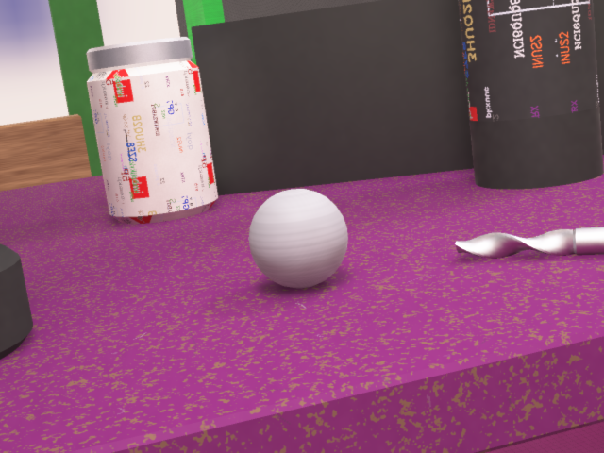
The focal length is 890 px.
[request] camera to the jar at (151,130) distance pls
Tell me briefly.
[reply] That's 54.7 cm.
[request] When you look at this picture and think about how far things are from the camera, which would you say is nearer, the point at (524,122) or the ball at (298,238)? Tell me briefly.
[reply] The ball at (298,238), I think.
[request] Is the point at (52,341) nearer to the point the photo was taken from than the point at (529,75)?
[reply] yes
